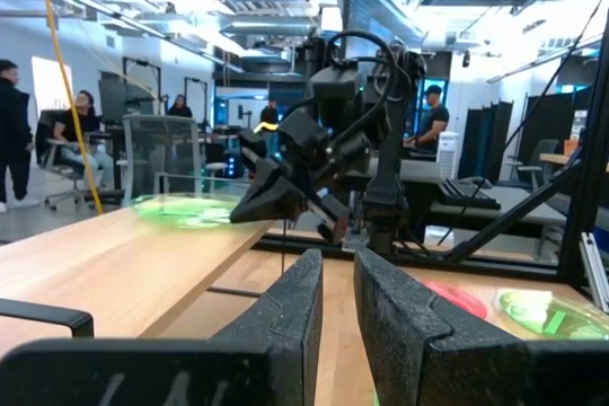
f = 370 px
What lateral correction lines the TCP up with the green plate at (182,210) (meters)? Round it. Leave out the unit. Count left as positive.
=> 0.18
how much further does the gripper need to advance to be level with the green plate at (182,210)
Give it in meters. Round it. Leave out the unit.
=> 0.36
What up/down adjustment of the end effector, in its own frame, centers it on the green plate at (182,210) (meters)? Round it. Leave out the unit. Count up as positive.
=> -0.12
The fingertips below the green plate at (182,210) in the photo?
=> yes
